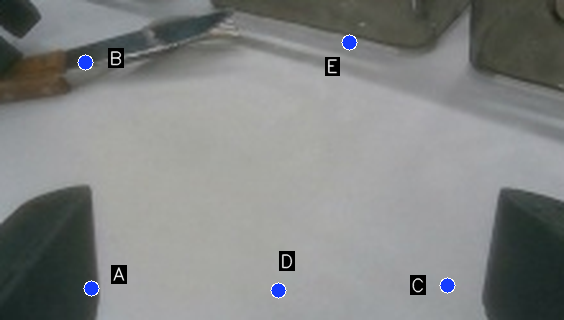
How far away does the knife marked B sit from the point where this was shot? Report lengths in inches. That's 12.3 in.
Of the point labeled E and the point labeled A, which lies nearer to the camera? The point labeled A is closer to the camera.
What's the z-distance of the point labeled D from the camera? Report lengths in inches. Roughly 7.6 in from the viewpoint.
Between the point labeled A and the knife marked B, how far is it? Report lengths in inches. I'd say 9.7 in.
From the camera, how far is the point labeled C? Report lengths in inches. It's 7.2 in away.
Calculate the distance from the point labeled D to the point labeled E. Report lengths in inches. Just about 5.9 in.
